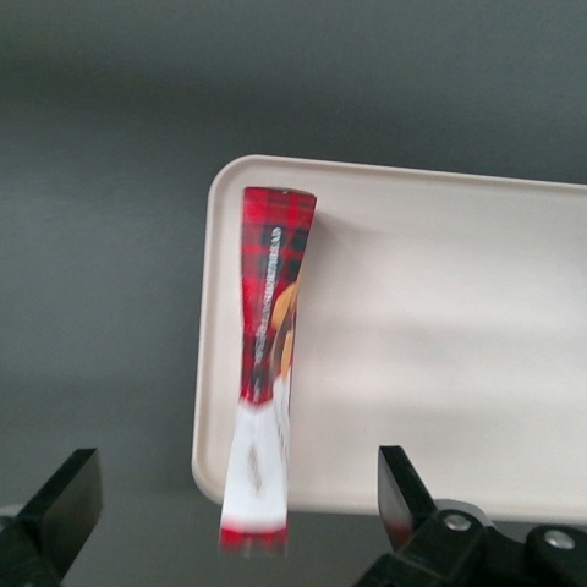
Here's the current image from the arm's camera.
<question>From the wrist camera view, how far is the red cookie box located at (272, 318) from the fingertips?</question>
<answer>approximately 10.8 cm</answer>
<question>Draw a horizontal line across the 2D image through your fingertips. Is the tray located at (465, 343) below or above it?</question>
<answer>above</answer>
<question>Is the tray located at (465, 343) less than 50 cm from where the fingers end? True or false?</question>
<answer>true</answer>
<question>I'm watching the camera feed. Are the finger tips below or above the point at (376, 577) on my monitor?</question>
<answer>above</answer>
